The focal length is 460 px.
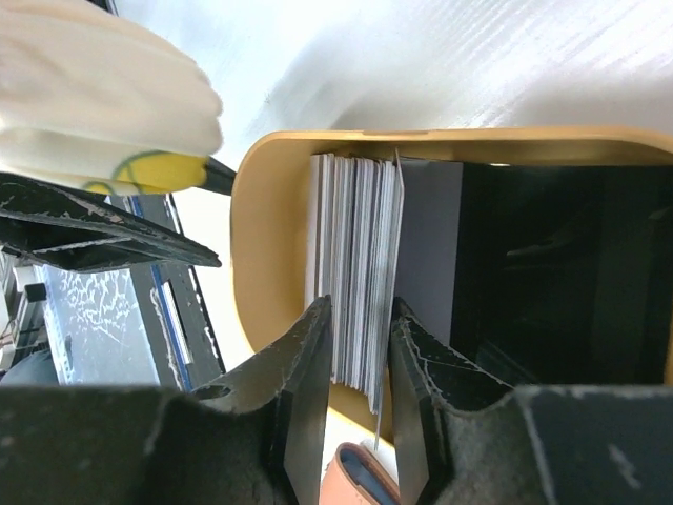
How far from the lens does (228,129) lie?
285 millimetres

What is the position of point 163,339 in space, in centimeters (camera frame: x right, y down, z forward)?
(-14.6, 7.4, 39.3)

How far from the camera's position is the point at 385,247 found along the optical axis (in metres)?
0.15

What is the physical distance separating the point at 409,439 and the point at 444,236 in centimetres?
8.4

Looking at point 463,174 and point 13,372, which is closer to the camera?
point 463,174

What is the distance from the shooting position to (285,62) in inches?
9.30

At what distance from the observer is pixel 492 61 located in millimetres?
151

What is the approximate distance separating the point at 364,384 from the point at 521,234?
7.7cm

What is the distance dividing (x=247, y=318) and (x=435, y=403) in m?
0.16

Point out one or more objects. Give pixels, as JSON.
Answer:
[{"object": "white garment", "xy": [56, 84]}]

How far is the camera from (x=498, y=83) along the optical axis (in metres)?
0.15

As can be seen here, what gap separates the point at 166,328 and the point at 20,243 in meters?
0.20

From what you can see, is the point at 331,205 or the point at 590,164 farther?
the point at 331,205

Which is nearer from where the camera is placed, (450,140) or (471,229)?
(450,140)

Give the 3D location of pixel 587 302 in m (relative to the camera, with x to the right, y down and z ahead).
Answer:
(0.074, 0.015, 0.129)

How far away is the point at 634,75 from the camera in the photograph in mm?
121

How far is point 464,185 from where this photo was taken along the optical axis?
0.15 m

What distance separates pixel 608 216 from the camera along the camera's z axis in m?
0.12
